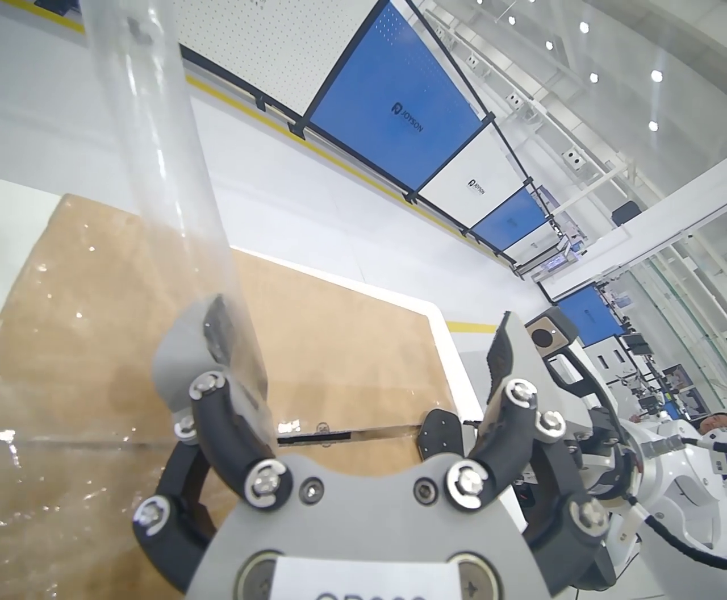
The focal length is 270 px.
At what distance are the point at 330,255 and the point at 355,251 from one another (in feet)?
0.885

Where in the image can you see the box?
(84, 284)

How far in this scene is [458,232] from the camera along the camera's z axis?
3964mm

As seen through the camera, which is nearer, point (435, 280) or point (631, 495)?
point (631, 495)

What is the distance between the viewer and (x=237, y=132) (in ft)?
5.339

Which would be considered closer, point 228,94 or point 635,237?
point 228,94

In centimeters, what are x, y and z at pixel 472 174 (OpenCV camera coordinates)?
(120.6, -149.3, 317.4)

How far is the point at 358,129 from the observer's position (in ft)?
7.561

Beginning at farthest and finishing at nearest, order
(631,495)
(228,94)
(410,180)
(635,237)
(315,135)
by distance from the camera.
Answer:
1. (635,237)
2. (410,180)
3. (315,135)
4. (228,94)
5. (631,495)

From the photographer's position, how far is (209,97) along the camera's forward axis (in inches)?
63.48

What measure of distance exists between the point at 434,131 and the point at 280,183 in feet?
5.645

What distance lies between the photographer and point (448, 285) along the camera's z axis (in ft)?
8.786

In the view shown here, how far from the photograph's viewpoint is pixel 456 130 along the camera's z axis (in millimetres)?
2609

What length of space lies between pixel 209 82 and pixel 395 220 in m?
1.739

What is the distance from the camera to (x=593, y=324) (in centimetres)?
585.4

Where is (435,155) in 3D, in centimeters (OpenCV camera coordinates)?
(68.2, -152.0, 281.2)

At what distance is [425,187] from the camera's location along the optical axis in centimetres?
316.6

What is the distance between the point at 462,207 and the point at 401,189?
1.033m
